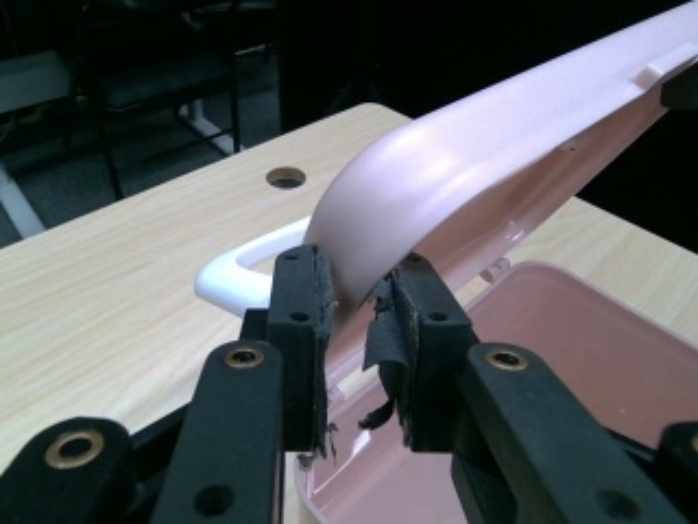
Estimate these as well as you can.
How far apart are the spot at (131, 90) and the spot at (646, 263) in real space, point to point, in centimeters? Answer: 120.4 cm
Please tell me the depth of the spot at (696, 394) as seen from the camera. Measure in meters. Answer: 0.281 m
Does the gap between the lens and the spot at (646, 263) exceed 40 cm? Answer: yes
